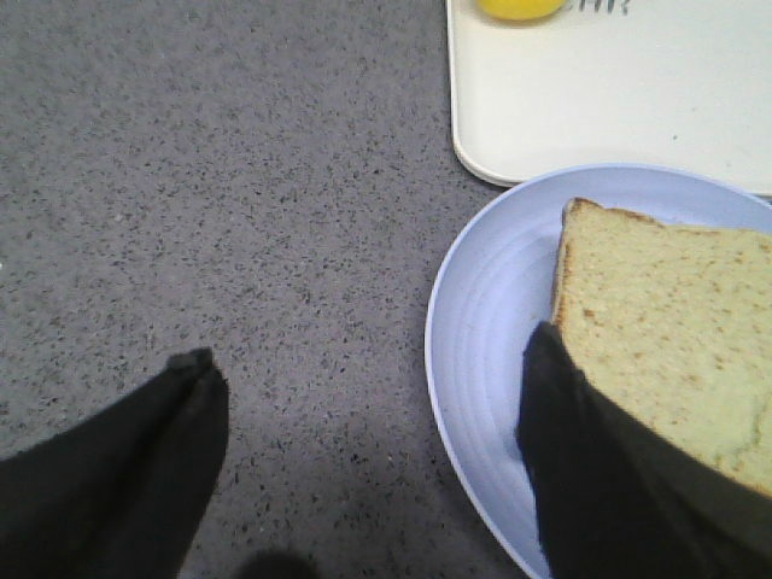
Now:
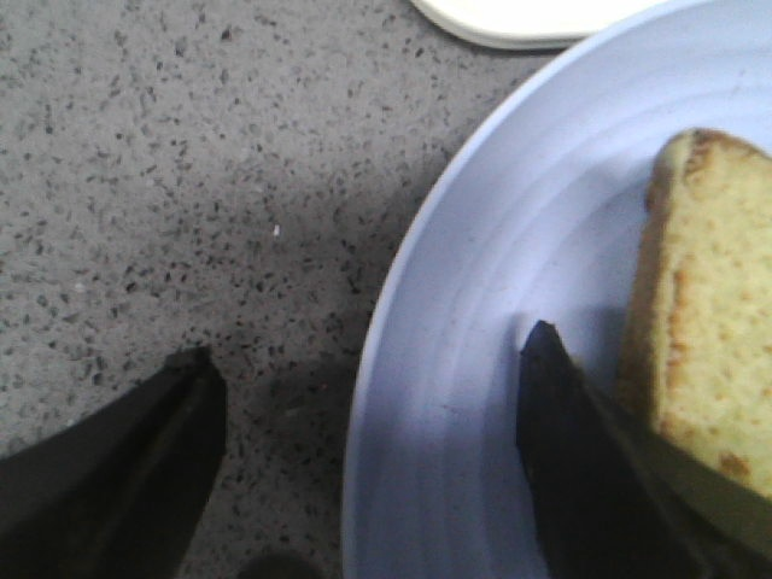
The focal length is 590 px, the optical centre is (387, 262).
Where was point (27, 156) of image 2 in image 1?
[282, 208]
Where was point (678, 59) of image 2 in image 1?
[580, 196]
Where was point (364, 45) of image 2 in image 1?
[438, 182]
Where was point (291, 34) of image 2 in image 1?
[405, 174]
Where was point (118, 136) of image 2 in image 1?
[323, 205]
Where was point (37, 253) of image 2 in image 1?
[283, 247]
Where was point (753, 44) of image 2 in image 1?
[616, 193]
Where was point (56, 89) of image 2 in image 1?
[297, 184]
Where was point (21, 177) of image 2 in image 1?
[278, 216]
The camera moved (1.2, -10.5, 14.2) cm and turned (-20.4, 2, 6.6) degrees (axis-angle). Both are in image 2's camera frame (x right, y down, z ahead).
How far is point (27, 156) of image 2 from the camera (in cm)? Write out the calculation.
In image 1: (282, 208)
Lens distortion: small
With the camera's turn undone = (282, 208) rotated by (20.4, -2, -6.6) degrees = (230, -6)
Disparity in x = 230 − 27 = 203 px
Pixels from centre = 230 − 387 = -157 px
Depth = (focal length × move right − pixels from centre × move ahead) ÷ disparity = (590 × 1.2 − (-157) × 14.2) ÷ 203 = (708 − (-2229.4)) ÷ 203 = 2937.4 ÷ 203 = 14.5 cm
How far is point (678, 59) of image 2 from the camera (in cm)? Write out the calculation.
In image 1: (580, 196)
Lens distortion: small
With the camera's turn undone = (580, 196) rotated by (20.4, -2, -6.6) degrees = (556, -58)
Disparity in x = 556 − 678 = -122 px
Pixels from centre = 556 − 387 = 169 px
Depth = (focal length × move right − pixels from centre × move ahead) ÷ disparity = (590 × 1.2 − 169 × 14.2) ÷ (-122) = (708 − 2399.8) ÷ (-122) = -1691.8 ÷ (-122) = 13.9 cm
